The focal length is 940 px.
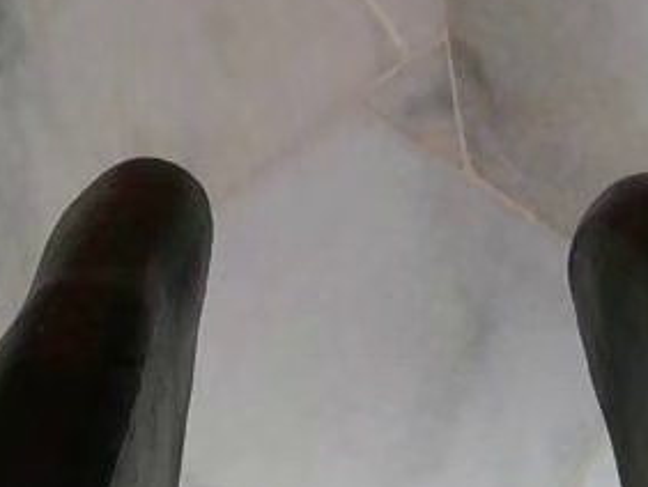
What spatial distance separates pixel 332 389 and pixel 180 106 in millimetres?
226

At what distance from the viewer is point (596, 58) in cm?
61.9

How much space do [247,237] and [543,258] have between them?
0.206 meters

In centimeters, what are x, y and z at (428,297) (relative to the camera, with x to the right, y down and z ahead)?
(7.2, 3.7, 65.1)

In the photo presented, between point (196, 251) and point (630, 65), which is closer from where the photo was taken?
point (196, 251)

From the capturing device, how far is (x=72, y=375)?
0.218 ft

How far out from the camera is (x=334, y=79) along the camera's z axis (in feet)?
2.092

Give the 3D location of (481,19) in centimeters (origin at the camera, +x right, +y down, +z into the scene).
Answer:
(10.6, -15.1, 62.2)

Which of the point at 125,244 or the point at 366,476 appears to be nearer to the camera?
the point at 125,244

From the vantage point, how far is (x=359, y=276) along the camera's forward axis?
654mm

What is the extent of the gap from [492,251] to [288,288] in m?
0.145

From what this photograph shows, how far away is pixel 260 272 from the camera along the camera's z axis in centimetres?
66.2

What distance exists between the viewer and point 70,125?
66.2cm

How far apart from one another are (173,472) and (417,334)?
0.570m

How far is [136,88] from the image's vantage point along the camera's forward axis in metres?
0.653

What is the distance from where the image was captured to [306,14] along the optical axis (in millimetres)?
633

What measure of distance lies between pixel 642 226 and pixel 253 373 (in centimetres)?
59.3

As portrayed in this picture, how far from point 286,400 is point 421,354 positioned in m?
0.102

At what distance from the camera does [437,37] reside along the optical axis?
627 mm

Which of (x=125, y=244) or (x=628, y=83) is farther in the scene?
(x=628, y=83)

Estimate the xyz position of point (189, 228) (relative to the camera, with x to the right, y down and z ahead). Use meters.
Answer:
(-0.014, -0.002, 0.098)
